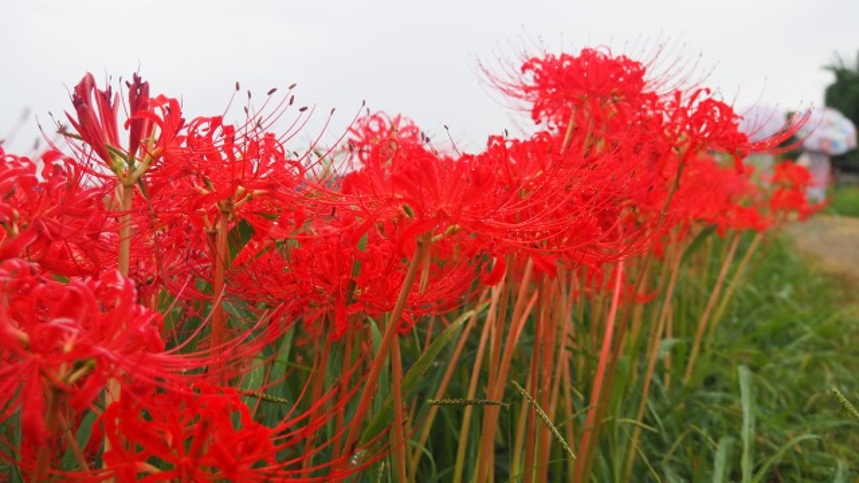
From where this photo was taken, how far away is the spot at pixel (681, 120)? (Unit: centimetres)
Answer:
By my estimate, the spot at pixel (681, 120) is 152.1 cm from the camera.
Could you estimate how far the red spider lily at (580, 89) is from the camera? (Unit: centimetres)
Answer:
In camera coordinates, the red spider lily at (580, 89) has a depth of 149.5 cm.
depth of the green stem at (381, 353)
(Unit: centimetres)
Answer:
Looking through the camera, the green stem at (381, 353) is about 107.7 cm away.
Which has the larger depth value, the spot at pixel (144, 243) or the spot at pixel (108, 334)?
Answer:
In terms of distance to the camera, between the spot at pixel (144, 243) and the spot at pixel (108, 334) the larger belongs to the spot at pixel (144, 243).
How far is the green grass blade at (416, 374) from where the picture was taken? (Unit: centimetres)
Answer:
The green grass blade at (416, 374) appears at a camera distance of 120.8 cm.
In this picture, how far from the camera is the spot at pixel (419, 173)? (Unit: centimetres)
Answer:
In this image, the depth of the spot at pixel (419, 173) is roughly 106.5 cm.
